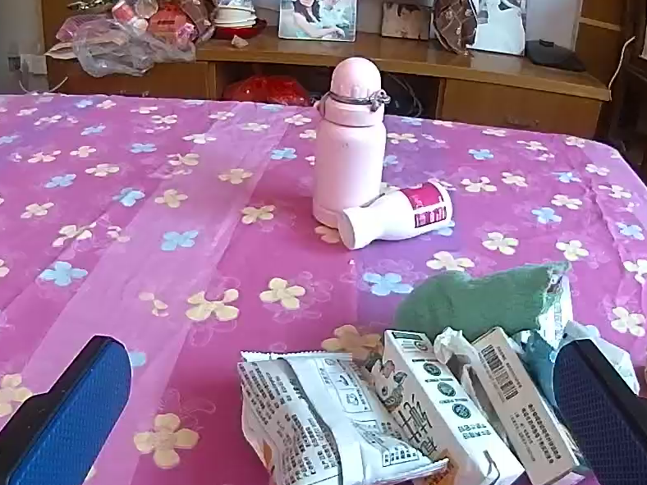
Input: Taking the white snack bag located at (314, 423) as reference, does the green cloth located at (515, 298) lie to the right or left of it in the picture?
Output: Right
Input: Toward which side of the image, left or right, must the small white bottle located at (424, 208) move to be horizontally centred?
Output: Left
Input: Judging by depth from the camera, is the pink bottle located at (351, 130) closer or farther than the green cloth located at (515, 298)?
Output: Farther
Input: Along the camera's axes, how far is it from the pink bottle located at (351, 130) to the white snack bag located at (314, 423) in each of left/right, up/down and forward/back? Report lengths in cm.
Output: Left by 2.1 centimetres / down by 17.8 centimetres / back by 22.6 centimetres
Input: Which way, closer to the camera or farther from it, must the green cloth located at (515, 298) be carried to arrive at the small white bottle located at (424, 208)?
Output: Farther
